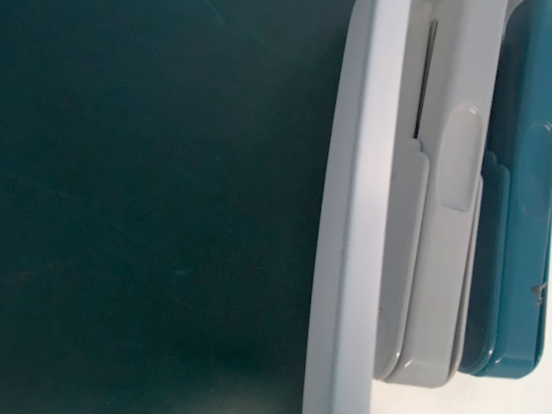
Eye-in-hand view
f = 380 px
Prompt: Which lies at the greater depth: point (358, 257) or point (94, 323)? Answer in a sentence.
Response: The more distant is point (94, 323).

Prompt: What's the distance to point (347, 337) from the camera position (centimetres)? Roughly is fine. Tell me briefly.
Response: Close to 7 centimeters.

Prompt: Where along the depth axis is point (174, 256), counting from the camera (centimetres)? Roughly is fine. Answer in a sentence.
Response: It's roughly 14 centimeters from the lens.

Prompt: Out of point (388, 52) and point (392, 313), which is closer in? Answer in a sentence.
Response: Point (388, 52) is closer to the camera.

Prompt: Estimate the distance that separates point (358, 257) and point (215, 348). (in centimetres) Roughly is fine. Answer in a sentence.
Response: My estimate is 9 centimeters.

